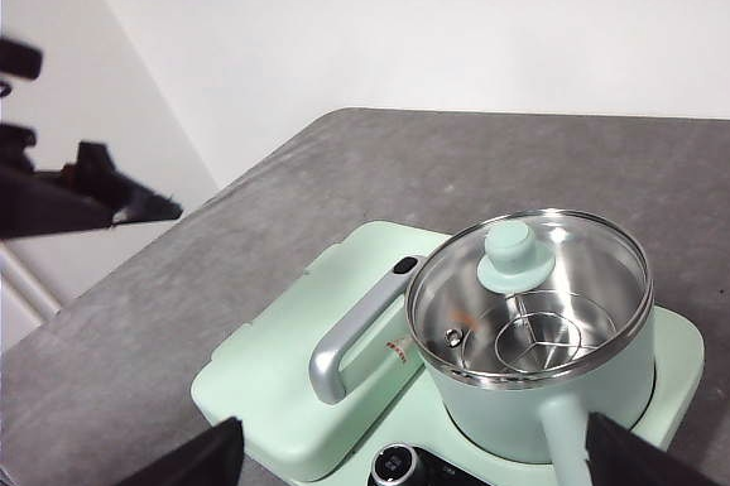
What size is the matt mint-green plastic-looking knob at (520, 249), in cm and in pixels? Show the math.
Actual span ≈ 4.2 cm
Opposite edges: (508, 293), (527, 224)
Span in the image = sqrt((527 - 508)^2 + (293 - 224)^2) = 72 px
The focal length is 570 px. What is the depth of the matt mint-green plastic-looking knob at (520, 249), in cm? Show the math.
Distance from the camera = focal length * actual span / span in the image = 570 * 4.2 / 72 = 33.2 cm
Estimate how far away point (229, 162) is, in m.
1.56
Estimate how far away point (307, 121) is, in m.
1.22
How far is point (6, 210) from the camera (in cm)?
29.1
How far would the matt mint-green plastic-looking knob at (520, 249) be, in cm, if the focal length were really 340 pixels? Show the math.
Distance from the camera = focal length * actual span / span in the image = 340 * 4.2 / 72 = 19.8 cm
